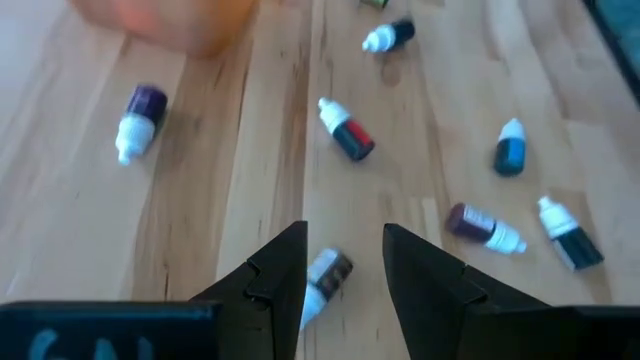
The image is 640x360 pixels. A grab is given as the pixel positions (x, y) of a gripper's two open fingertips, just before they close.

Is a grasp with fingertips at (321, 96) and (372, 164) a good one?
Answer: Yes

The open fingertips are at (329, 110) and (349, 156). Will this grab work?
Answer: No

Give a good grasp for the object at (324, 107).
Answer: [[317, 162], [366, 115]]

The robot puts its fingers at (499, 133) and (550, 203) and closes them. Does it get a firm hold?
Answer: No

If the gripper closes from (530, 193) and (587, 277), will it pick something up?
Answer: Yes

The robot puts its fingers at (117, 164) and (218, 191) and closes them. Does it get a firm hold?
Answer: No

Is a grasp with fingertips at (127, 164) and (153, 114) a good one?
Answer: No

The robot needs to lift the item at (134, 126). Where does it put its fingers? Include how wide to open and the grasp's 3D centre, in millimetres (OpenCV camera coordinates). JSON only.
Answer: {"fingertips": [[109, 125], [175, 137]], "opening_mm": 38, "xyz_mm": [-107, -31, 193]}

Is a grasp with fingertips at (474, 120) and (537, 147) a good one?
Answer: Yes

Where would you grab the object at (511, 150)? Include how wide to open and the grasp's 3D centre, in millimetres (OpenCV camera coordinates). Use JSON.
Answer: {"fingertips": [[481, 140], [527, 157]], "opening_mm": 38, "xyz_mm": [137, -26, 242]}

